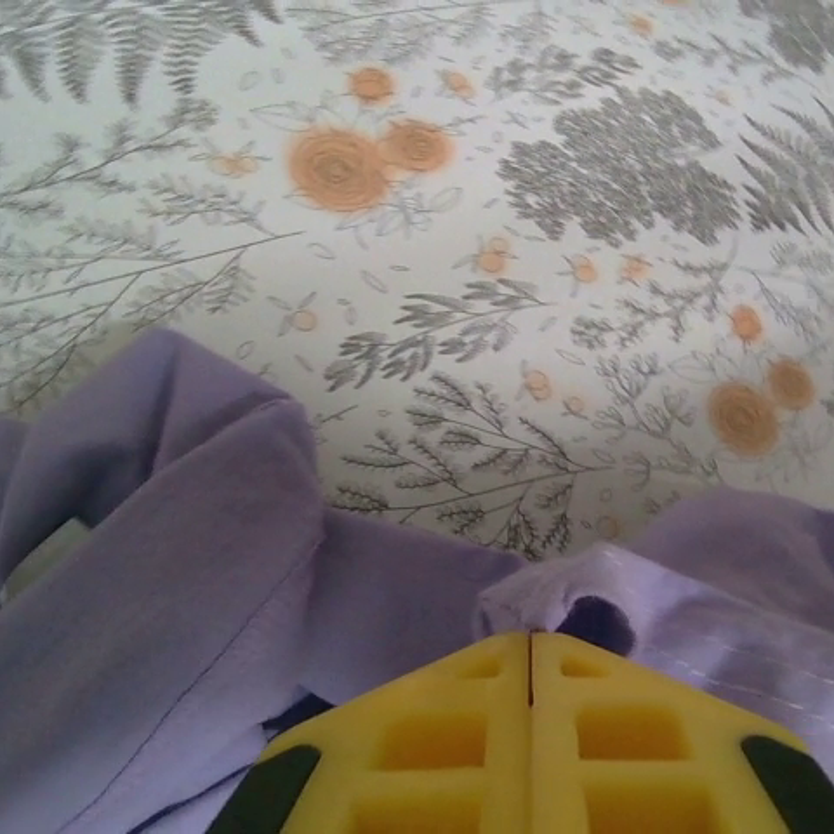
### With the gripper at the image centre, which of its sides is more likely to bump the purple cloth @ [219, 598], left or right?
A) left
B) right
A

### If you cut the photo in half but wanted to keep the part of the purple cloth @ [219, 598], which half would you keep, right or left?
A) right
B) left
B

